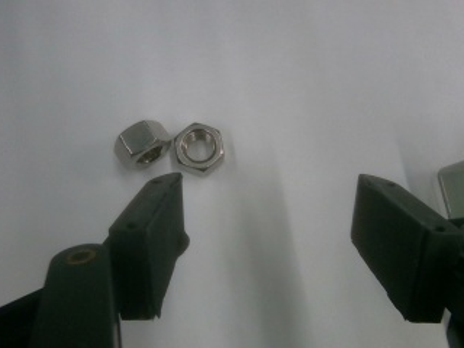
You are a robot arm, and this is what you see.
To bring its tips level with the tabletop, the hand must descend 34 mm.
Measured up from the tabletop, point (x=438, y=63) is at 0 mm.
